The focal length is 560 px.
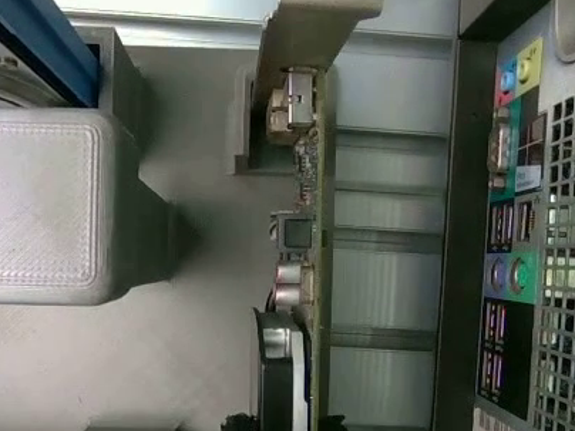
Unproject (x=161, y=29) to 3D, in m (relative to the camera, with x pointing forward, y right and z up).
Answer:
(0.230, -0.051, 0.075)

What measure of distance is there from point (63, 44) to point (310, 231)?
83 millimetres

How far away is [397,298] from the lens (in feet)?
0.748

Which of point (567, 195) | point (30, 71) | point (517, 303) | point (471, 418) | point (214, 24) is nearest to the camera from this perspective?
point (30, 71)

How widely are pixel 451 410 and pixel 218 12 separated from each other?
18.1 cm

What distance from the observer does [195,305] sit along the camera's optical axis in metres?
0.216

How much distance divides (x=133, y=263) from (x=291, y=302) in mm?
74

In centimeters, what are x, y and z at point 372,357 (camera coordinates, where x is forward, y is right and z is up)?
(22.6, 3.4, -5.8)

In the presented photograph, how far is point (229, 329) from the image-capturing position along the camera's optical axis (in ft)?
0.711

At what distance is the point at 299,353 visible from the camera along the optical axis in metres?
0.142

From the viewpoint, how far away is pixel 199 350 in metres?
0.215

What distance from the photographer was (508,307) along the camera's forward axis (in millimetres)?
191

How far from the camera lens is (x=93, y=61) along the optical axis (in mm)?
177

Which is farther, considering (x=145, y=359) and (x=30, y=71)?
(x=145, y=359)

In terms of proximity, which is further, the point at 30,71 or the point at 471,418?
the point at 471,418

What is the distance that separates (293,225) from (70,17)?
0.141 meters

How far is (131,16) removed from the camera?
0.229 m
